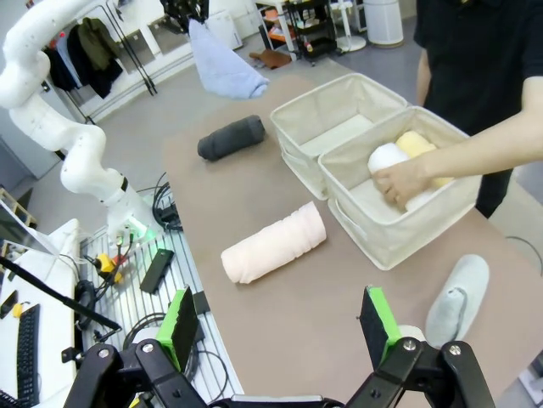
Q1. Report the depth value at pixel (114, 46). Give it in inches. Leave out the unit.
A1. 128.3

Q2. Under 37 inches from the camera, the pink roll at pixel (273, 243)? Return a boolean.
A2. true

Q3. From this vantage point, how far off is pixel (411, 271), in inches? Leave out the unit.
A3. 21.3

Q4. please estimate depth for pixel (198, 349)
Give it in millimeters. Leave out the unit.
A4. 717

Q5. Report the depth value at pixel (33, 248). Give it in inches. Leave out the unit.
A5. 31.9

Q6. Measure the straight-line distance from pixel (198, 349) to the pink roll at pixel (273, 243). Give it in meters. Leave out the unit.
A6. 0.370

